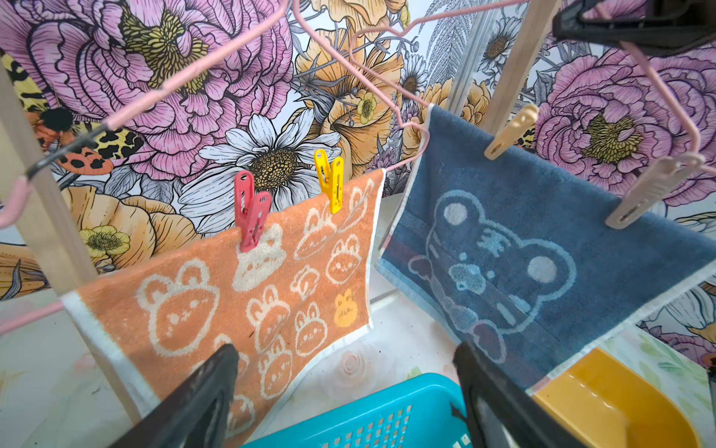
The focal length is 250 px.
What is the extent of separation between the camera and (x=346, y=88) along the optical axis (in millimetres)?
523

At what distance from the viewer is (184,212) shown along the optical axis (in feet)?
1.452

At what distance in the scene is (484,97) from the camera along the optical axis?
0.717 m

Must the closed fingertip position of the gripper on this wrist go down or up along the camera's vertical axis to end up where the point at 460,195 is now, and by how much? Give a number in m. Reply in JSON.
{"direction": "up", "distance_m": 0.073}

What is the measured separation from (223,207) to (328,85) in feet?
0.988

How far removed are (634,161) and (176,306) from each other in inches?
31.97

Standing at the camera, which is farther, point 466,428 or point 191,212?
point 191,212

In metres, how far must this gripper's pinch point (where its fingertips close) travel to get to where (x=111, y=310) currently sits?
0.132

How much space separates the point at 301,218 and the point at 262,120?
0.296 m

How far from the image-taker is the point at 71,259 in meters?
0.142

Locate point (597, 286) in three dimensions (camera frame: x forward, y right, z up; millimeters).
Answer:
(230, 227, -60)

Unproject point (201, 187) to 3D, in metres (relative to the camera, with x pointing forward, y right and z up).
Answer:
(0.439, -0.260, 0.048)

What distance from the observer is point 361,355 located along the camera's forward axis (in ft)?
1.219

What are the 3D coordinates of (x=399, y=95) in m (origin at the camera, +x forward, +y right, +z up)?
(0.626, 0.122, 0.284)

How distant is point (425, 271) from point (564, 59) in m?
0.603

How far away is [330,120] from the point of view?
53.6 cm

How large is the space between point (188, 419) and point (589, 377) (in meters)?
0.550

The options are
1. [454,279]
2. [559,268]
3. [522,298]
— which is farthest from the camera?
[454,279]

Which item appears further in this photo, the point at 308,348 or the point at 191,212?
the point at 191,212

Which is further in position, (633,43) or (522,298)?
(522,298)

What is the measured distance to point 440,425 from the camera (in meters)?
0.083

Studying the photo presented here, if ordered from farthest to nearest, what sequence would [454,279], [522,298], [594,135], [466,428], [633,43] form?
[594,135] → [454,279] → [522,298] → [633,43] → [466,428]

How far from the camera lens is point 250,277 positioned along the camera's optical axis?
0.207 m

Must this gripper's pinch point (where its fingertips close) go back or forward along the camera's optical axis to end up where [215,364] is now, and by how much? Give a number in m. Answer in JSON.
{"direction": "back", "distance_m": 0.018}

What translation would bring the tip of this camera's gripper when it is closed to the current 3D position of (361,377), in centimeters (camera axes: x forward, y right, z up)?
(25.2, 1.5, -15.8)

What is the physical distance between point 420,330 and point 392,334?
5.2 centimetres

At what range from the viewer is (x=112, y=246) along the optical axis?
0.396 m
